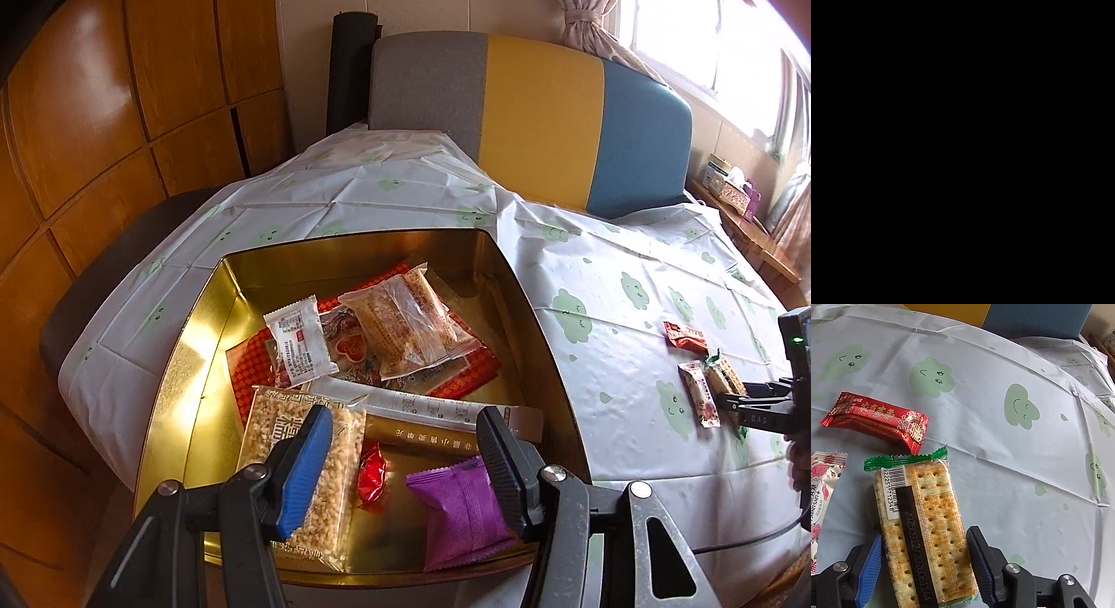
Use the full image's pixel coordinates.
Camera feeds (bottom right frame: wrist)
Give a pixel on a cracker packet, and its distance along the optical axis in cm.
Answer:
(923, 529), 10.1 cm

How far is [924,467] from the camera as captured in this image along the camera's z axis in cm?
11.7

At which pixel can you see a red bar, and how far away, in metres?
(876, 420), 0.126 metres

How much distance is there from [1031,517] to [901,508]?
0.10m

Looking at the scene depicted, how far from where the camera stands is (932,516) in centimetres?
10.6

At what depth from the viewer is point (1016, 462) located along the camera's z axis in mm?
166

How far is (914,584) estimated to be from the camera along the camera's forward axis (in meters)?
0.09

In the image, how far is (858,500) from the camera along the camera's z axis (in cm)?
11.1

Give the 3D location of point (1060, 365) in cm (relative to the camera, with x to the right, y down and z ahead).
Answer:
(32.3, -29.3, 53.0)

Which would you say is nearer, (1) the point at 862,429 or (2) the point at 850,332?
(1) the point at 862,429

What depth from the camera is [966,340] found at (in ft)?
0.78

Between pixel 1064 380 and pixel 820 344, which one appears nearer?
pixel 820 344

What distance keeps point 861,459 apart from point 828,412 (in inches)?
2.24

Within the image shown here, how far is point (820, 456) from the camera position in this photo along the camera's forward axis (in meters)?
0.11

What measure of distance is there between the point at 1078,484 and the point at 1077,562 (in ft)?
0.26

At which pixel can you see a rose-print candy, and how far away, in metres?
(811,513), 0.084 metres

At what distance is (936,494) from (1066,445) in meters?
0.17

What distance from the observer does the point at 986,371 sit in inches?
8.41

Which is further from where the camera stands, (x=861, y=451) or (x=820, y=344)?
(x=820, y=344)

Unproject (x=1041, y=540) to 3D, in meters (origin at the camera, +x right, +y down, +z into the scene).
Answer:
(0.067, 0.065, 0.140)
